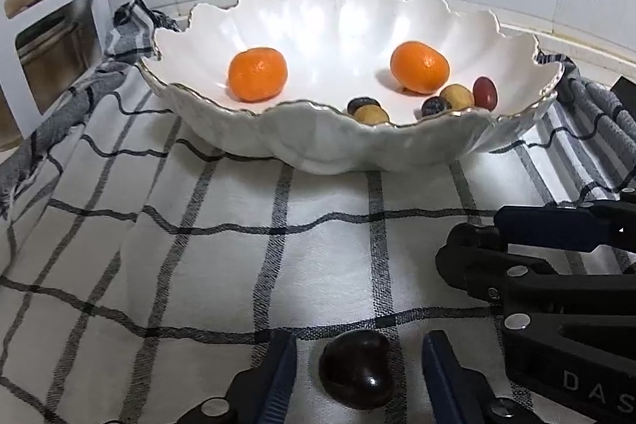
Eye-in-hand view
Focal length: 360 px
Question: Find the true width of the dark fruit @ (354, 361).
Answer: Approximately 24 mm.

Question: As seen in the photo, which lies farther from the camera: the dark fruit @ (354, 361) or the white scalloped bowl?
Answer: The white scalloped bowl.

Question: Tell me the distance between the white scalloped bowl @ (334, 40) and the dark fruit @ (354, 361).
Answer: Approximately 302 mm.

